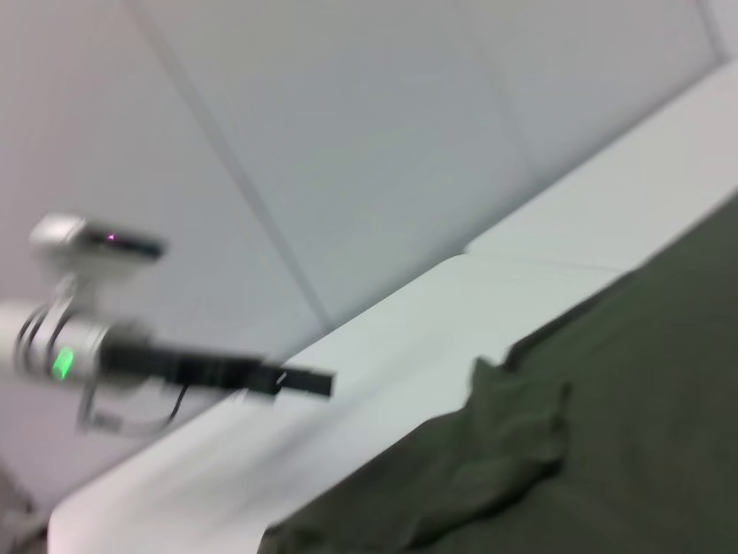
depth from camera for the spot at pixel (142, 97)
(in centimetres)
Estimated at 78.3cm.
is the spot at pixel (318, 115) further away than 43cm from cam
Yes.
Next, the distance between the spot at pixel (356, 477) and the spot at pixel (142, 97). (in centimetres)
~49.5cm
